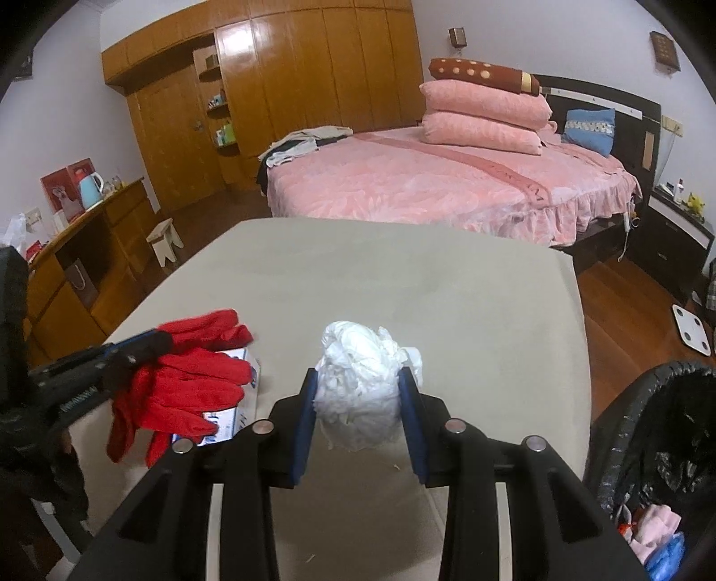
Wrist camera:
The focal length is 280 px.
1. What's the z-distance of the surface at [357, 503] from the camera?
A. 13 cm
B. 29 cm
A. 13 cm
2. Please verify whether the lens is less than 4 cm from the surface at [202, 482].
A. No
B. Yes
A. No
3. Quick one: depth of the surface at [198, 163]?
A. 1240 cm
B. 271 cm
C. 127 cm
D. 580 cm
B. 271 cm
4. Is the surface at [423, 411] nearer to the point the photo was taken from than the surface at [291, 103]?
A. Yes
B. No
A. Yes
